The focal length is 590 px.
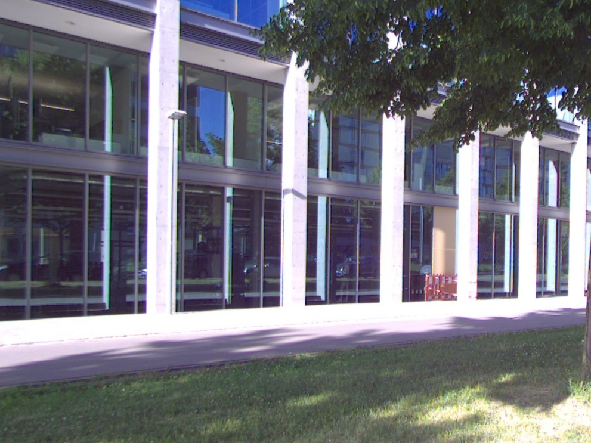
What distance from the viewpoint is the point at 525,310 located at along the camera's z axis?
16363mm

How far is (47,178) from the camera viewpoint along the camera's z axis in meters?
27.6

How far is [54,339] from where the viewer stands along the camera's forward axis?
1034 cm

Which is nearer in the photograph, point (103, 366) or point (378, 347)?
point (103, 366)

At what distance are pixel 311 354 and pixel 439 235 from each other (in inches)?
566

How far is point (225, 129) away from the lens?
58.0ft

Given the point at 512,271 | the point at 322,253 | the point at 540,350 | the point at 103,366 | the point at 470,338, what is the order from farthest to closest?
the point at 512,271
the point at 322,253
the point at 470,338
the point at 540,350
the point at 103,366

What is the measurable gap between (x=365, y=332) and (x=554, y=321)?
568 centimetres

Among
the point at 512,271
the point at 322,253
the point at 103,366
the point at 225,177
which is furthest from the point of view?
the point at 512,271

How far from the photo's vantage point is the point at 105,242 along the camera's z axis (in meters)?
17.7

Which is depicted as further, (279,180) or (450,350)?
(279,180)

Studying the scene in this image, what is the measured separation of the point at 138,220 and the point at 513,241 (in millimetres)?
18501

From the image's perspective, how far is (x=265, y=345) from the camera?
982 cm

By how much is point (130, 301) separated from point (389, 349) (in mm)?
10370

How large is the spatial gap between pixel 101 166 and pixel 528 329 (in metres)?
11.0

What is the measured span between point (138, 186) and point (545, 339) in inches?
432

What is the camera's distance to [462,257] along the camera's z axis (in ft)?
68.2

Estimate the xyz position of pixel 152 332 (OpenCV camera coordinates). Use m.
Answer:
(-2.56, 1.98, 11.17)

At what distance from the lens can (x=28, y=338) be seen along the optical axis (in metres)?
10.4

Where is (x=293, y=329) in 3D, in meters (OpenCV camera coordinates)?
(-0.02, 2.07, 11.74)

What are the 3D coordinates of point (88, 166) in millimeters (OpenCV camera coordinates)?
(-5025, -1293, 15510)

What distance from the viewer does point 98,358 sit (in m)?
8.71

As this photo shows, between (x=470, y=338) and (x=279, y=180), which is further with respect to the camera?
(x=279, y=180)
